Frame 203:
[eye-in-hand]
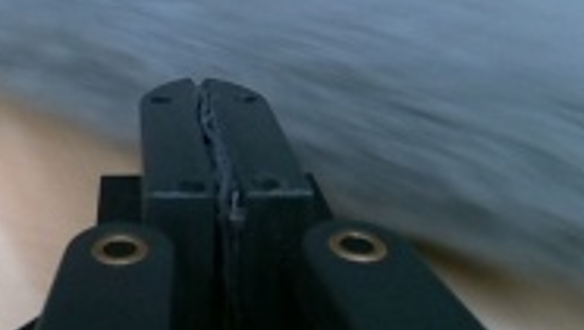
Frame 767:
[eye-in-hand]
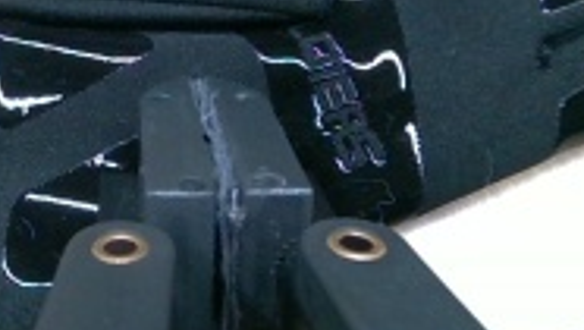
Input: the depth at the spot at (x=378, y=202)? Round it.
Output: 4 inches
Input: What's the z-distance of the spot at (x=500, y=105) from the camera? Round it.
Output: 4 inches
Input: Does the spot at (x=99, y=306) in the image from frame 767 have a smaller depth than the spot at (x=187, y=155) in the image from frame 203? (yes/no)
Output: yes
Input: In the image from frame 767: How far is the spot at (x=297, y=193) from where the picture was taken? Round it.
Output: 3 inches
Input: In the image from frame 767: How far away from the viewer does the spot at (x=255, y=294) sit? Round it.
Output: 3 inches
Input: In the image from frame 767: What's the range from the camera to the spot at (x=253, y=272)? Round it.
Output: 3 inches
